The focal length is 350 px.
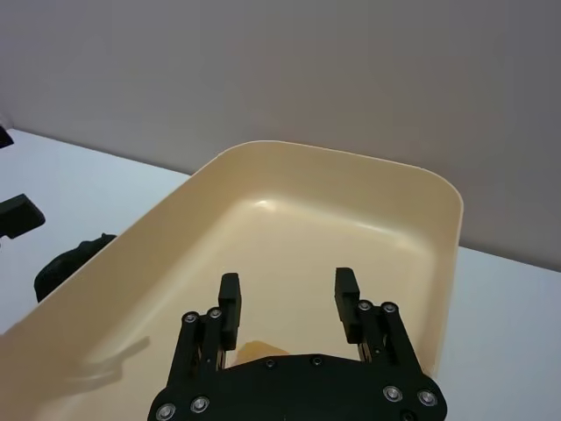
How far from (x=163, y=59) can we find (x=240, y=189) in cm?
17.8

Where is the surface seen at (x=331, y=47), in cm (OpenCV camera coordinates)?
(4.4, -14.6, 30.8)

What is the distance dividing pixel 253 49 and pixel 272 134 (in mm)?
93

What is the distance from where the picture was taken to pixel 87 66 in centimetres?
46.7

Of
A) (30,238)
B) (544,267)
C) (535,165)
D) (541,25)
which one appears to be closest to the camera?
(541,25)

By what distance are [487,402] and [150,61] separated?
0.47 meters

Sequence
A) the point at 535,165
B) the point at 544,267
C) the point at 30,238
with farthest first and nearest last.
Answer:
the point at 30,238 → the point at 544,267 → the point at 535,165

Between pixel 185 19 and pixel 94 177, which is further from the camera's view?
pixel 94 177

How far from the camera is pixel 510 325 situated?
0.946ft

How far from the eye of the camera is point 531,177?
0.29m

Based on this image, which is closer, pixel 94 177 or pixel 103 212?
pixel 103 212

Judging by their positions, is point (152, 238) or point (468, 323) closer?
point (468, 323)

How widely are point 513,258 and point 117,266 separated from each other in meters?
0.38

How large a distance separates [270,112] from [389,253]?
0.20 metres

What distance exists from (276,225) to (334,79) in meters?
0.17

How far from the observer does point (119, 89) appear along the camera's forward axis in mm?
468

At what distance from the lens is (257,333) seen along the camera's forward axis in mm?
305

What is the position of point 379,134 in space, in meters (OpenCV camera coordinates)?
(0.095, -0.074, 0.336)

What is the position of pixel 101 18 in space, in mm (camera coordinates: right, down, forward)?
(-216, -228, 406)

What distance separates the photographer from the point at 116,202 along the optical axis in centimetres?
47.9

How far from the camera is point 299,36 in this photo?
1.032 ft

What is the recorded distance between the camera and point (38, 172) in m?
0.54

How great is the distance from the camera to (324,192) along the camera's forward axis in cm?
39.1
